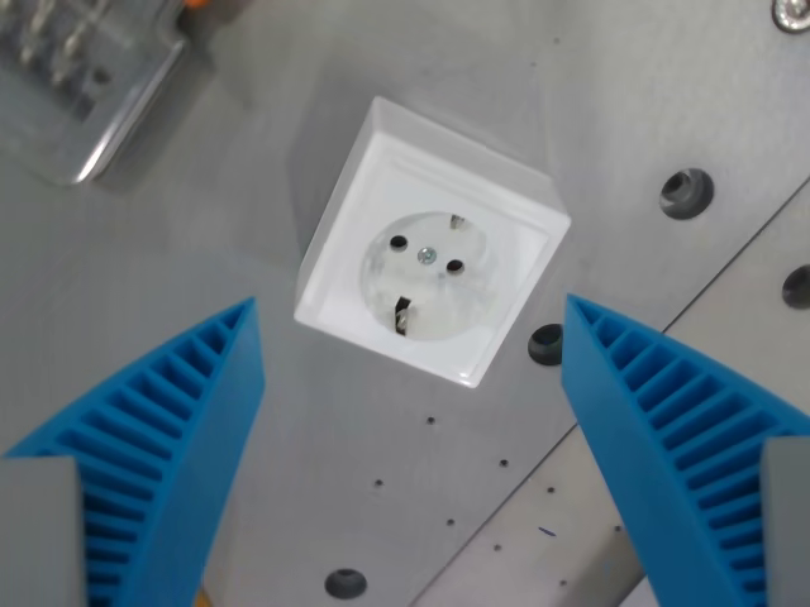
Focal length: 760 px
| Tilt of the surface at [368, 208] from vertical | 81 degrees |
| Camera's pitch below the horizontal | 65 degrees |
